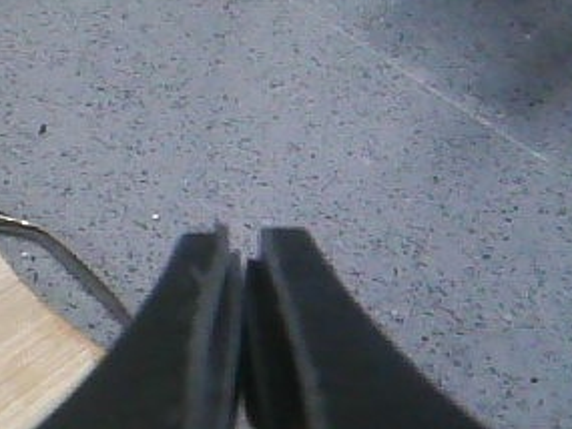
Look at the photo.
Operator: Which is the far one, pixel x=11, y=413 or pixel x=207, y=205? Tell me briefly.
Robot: Pixel x=207, y=205 is farther.
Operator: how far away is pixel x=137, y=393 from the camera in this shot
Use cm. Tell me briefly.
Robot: It's about 8.4 centimetres away.
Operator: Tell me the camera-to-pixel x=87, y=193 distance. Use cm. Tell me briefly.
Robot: About 38.3 centimetres.
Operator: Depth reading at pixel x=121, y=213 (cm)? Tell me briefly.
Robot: 38.0 centimetres or so.
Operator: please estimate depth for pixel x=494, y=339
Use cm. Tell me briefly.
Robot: Roughly 37.3 centimetres from the viewpoint.
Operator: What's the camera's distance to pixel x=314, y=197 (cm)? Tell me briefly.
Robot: Roughly 40.3 centimetres.
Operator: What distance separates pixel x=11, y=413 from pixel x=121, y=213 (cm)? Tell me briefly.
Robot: They're about 9.9 centimetres apart.
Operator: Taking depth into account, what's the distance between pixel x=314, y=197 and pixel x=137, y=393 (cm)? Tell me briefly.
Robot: It's about 32.1 centimetres.
